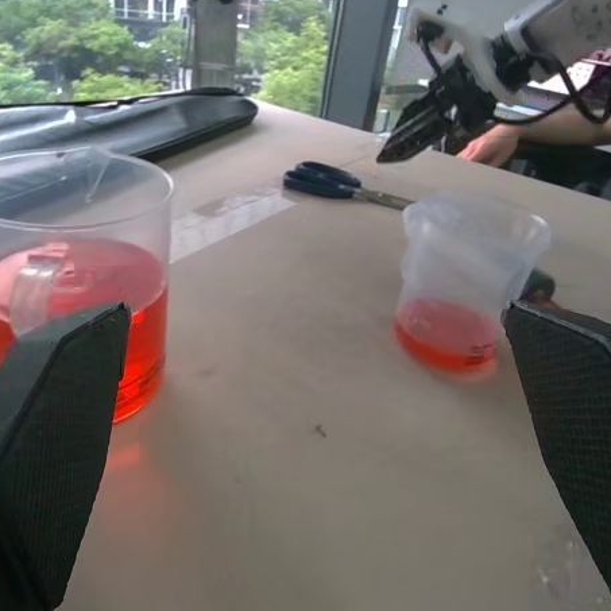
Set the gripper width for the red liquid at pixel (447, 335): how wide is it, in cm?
approx. 3.6 cm
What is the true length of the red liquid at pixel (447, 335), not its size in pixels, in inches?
approx. 2.3 in
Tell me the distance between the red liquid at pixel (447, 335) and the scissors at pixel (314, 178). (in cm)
approx. 25.5 cm
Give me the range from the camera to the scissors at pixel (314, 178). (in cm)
approx. 50.2 cm
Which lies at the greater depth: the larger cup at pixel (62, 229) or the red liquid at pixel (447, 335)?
the red liquid
